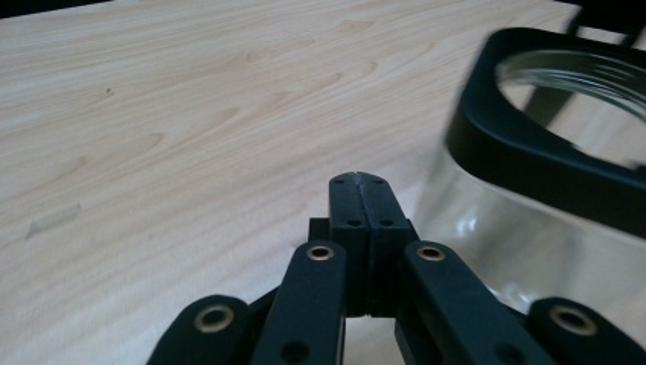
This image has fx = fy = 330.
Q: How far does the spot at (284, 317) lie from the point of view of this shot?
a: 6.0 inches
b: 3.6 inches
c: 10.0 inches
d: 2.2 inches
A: d
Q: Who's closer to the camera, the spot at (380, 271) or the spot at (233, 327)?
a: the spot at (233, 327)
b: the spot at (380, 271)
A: a
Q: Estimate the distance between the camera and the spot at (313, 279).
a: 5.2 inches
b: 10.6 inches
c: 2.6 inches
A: c
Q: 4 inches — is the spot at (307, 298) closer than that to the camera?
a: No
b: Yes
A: b
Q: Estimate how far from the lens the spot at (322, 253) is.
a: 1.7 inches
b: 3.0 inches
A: b
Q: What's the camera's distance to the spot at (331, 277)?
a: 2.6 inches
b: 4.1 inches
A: a
